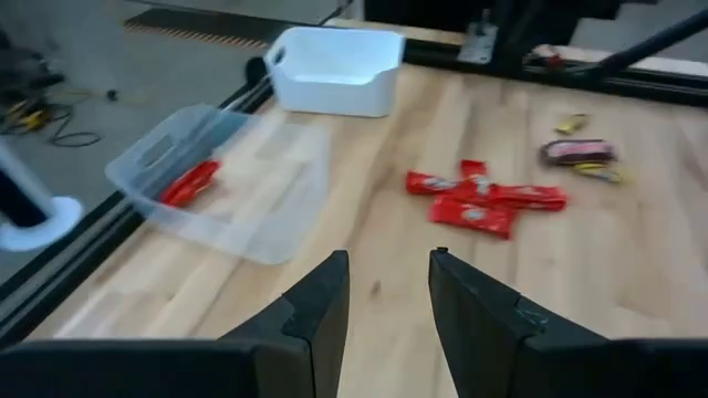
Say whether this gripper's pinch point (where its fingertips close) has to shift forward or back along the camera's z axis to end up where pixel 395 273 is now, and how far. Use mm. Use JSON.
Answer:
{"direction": "forward", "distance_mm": 248}

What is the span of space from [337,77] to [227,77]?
2.164m

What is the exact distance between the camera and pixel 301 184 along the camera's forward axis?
44.9 centimetres

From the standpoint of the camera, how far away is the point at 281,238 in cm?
38.9

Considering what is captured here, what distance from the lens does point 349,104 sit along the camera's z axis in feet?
1.764

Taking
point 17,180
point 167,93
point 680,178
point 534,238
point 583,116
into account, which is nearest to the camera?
point 534,238

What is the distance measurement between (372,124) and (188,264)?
12.53 inches

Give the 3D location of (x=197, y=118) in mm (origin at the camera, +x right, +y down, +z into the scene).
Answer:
(-194, -102, 434)

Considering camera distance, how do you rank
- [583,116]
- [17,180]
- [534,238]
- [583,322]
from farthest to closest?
[17,180] > [583,116] > [534,238] > [583,322]

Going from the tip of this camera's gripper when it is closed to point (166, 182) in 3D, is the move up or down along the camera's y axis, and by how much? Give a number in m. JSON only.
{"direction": "up", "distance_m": 0.042}

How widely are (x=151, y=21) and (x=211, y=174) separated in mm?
3684

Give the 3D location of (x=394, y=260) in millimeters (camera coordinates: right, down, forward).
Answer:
(38, 60, 369)

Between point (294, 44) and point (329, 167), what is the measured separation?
259 mm

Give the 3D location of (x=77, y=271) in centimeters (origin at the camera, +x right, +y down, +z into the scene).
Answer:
(-27.4, 6.8, 34.8)

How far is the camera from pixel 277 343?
2.24 inches

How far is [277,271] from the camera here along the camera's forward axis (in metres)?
0.361

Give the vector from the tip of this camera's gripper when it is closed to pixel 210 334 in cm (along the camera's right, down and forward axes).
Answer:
(-14.0, 9.8, 20.6)

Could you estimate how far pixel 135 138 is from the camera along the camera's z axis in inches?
79.05

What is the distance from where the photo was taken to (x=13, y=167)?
1382mm

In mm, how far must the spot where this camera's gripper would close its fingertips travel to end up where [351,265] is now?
259

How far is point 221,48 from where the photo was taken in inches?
111.41

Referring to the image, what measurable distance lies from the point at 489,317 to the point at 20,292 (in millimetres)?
429

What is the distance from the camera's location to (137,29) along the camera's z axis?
3142 mm

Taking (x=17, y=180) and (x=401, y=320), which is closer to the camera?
(x=401, y=320)

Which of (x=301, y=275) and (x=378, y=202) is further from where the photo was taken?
(x=378, y=202)

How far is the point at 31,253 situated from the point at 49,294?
151.4 centimetres

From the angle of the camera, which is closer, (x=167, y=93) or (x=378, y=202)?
(x=378, y=202)
